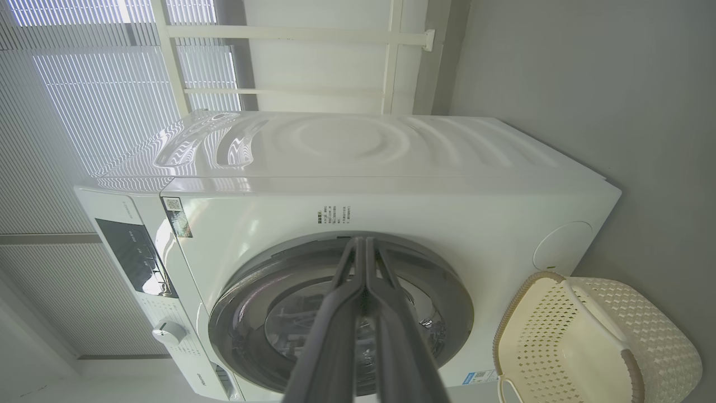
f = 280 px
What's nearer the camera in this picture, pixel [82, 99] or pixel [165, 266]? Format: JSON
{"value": "pixel [165, 266]"}
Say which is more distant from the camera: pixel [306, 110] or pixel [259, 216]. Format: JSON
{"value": "pixel [306, 110]"}
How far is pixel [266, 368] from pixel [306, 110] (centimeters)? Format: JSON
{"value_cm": 119.3}
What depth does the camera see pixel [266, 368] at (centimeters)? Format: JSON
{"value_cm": 57.2}
